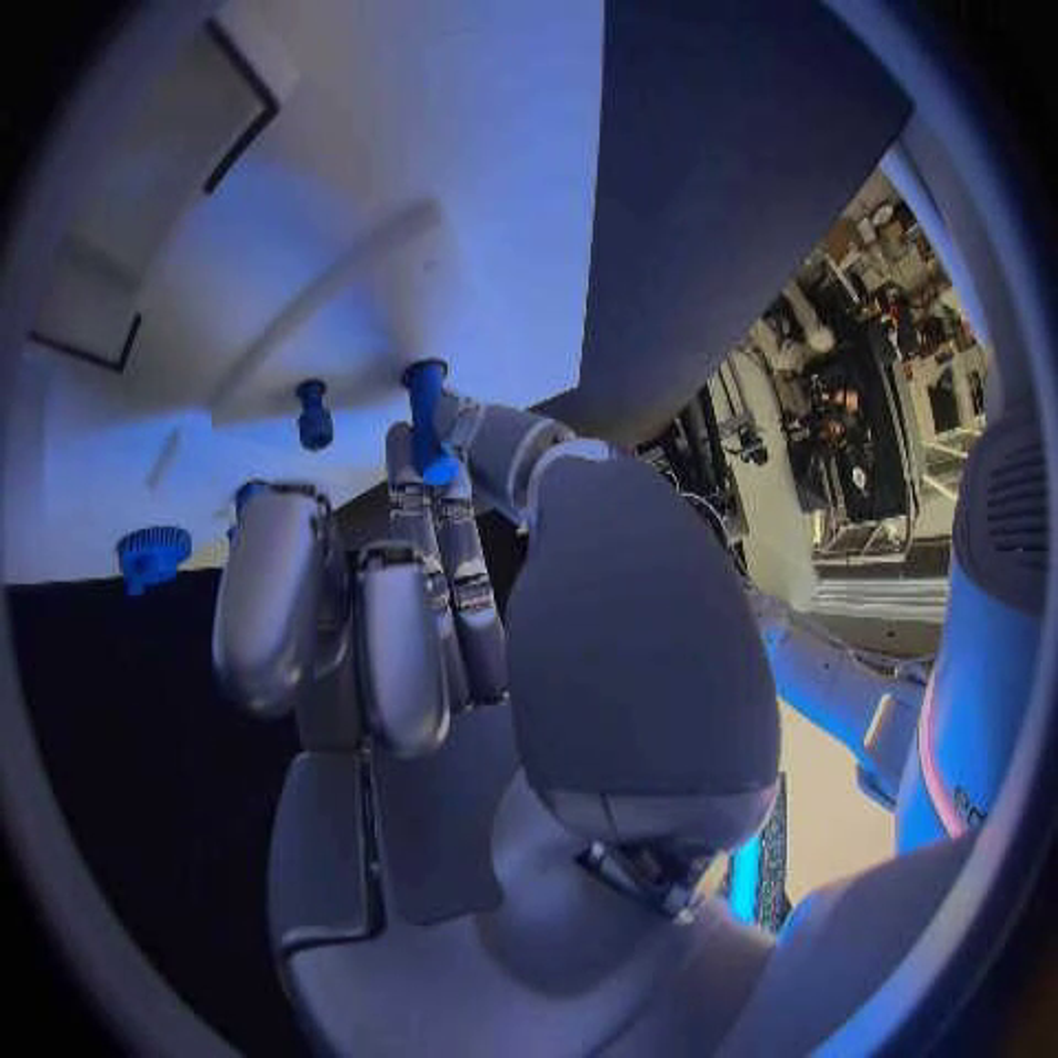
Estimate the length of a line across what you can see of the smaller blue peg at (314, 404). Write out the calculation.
Actual size ≈ 2.4 cm
Opposite edges: (313, 379), (317, 450)
Size in the image = √((317 − 313)² + (450 − 379)²) = 71 px
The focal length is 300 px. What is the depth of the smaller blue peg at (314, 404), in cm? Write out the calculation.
Depth = focal length × actual size ÷ size in the image = 300 × 2.4 ÷ 71 = 10.1 cm
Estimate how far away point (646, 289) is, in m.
0.136
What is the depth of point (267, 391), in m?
0.085
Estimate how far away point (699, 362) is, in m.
0.257
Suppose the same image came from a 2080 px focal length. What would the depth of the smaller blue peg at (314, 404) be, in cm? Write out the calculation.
Depth = focal length × actual size ÷ size in the image = 2080 × 2.4 ÷ 71 = 70.3 cm
